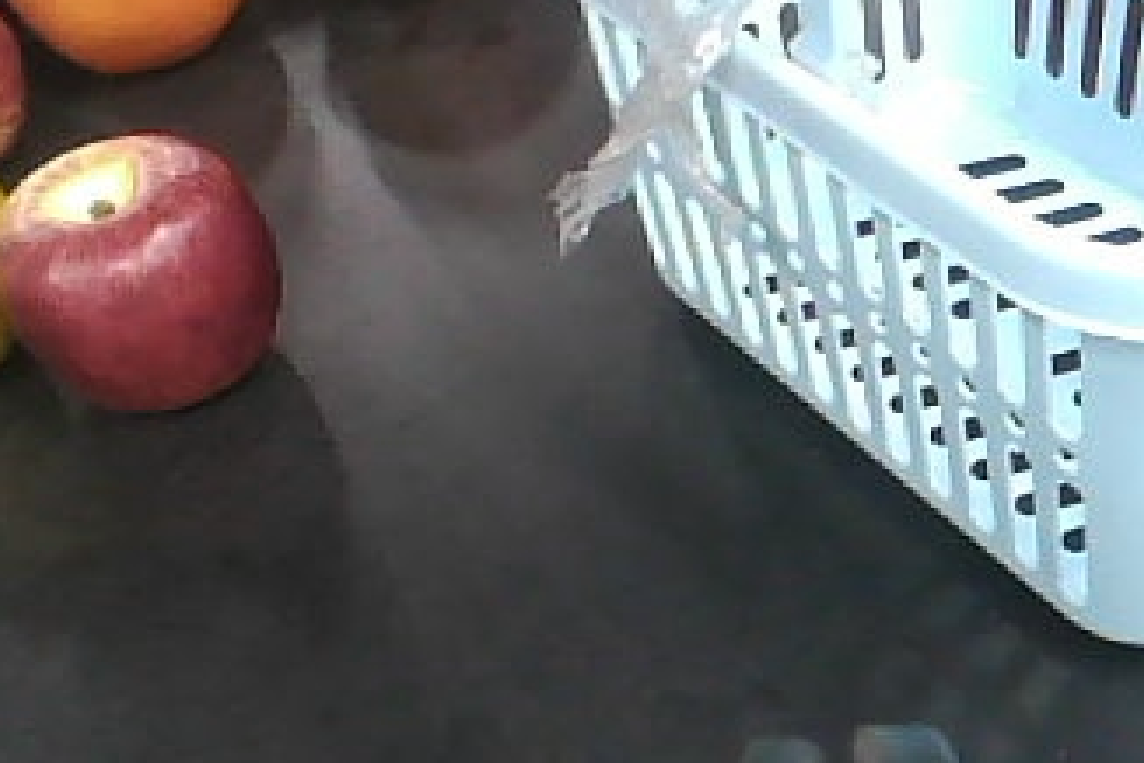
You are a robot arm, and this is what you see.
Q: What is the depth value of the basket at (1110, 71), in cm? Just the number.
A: 56.1
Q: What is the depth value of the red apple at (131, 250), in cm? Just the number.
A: 49.8
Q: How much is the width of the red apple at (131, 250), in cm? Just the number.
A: 7.6
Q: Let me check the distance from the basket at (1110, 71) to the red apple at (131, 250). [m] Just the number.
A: 0.305
